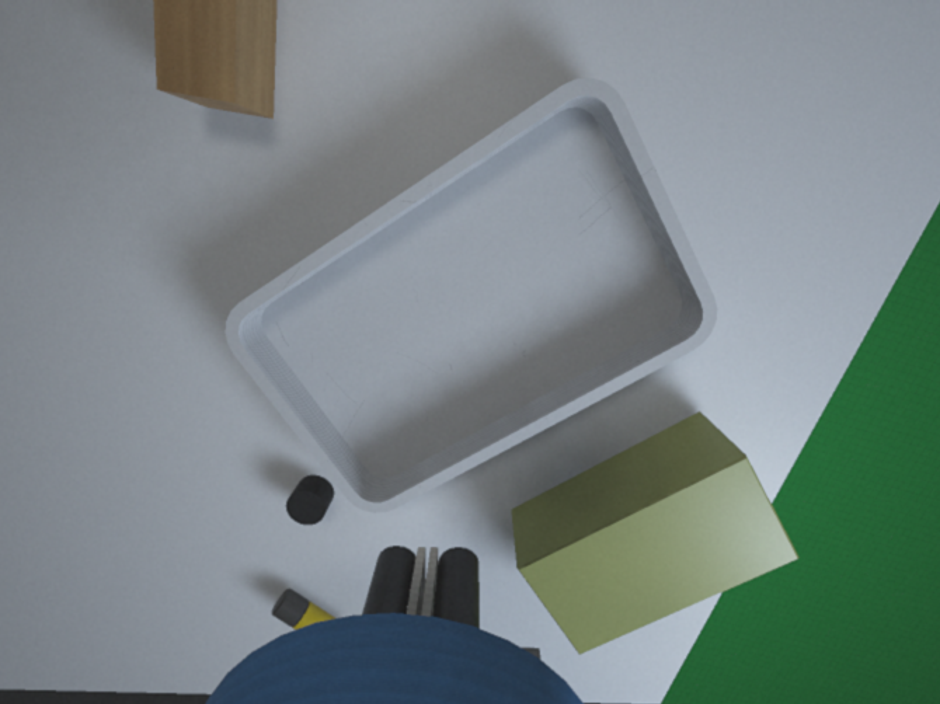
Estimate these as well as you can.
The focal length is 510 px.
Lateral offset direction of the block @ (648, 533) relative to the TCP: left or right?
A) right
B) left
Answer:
A
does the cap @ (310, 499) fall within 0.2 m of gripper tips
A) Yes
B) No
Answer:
A
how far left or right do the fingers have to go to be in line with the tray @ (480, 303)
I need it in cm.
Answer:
right 1.4 cm
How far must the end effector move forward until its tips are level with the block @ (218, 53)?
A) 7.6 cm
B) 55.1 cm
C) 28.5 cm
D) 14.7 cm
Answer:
A
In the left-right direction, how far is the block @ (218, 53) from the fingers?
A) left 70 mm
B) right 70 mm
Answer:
A
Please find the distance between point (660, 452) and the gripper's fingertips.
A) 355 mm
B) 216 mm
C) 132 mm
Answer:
C
